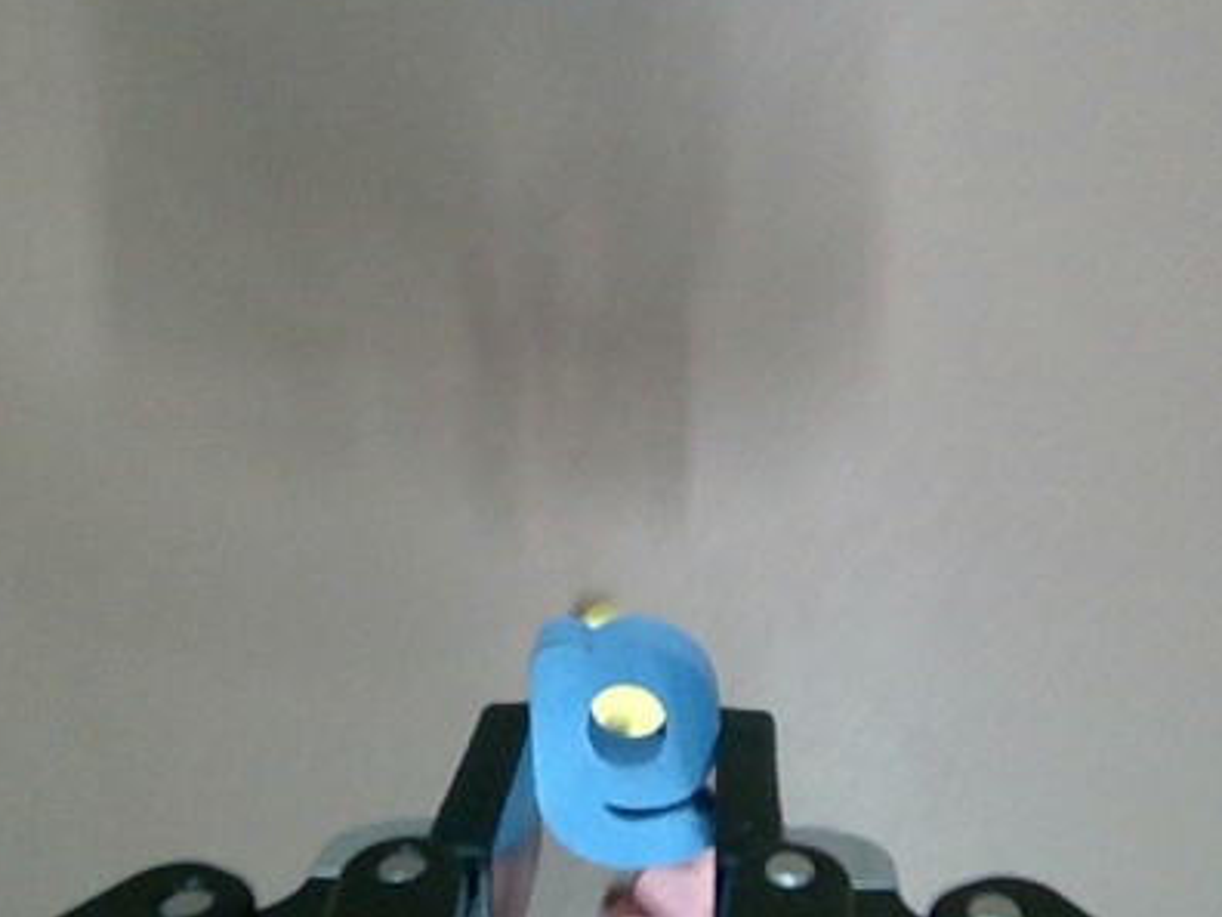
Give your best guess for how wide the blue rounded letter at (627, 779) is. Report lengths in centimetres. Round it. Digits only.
2
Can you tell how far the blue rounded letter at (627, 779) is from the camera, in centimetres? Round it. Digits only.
15
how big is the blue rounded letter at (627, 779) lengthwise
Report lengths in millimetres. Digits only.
33
